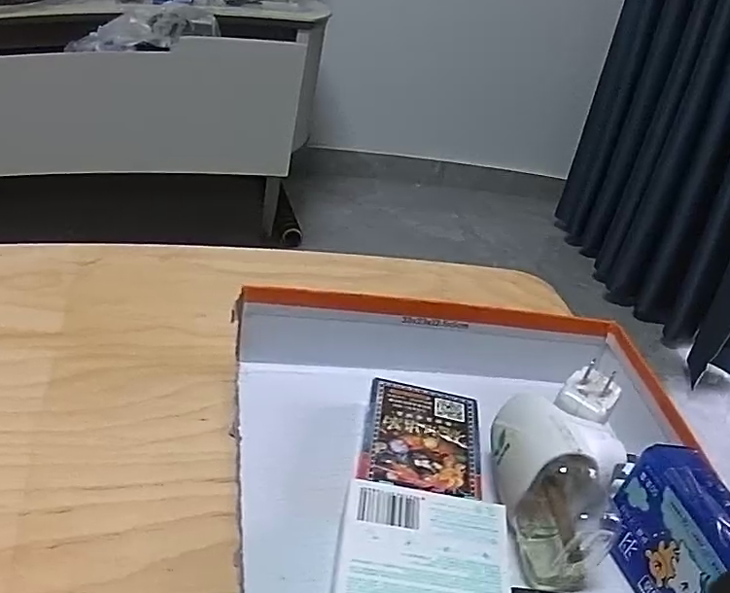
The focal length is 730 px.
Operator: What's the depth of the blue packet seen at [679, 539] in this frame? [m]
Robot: The depth is 0.29 m.
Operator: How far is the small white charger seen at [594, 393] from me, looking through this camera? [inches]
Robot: It's roughly 15 in from the lens.
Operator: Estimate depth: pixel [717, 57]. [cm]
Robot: About 122 cm from the camera.
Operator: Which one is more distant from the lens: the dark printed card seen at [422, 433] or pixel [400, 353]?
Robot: Looks like pixel [400, 353].
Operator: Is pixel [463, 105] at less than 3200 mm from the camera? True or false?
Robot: True
